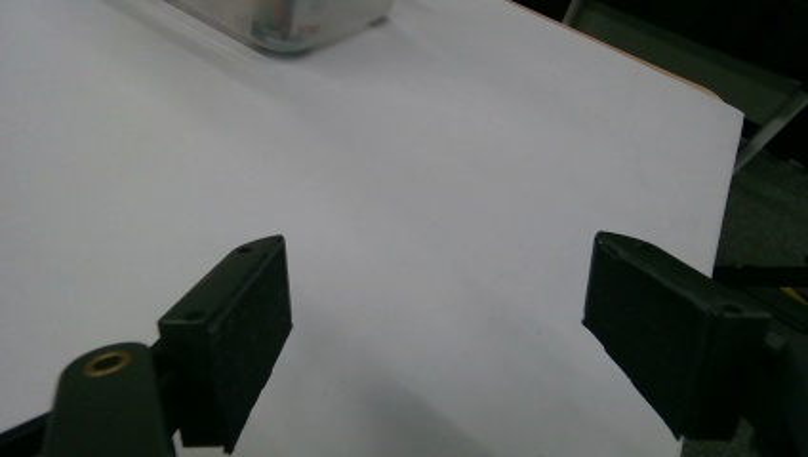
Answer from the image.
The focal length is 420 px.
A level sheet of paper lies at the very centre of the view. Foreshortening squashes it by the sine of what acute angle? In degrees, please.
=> 47°
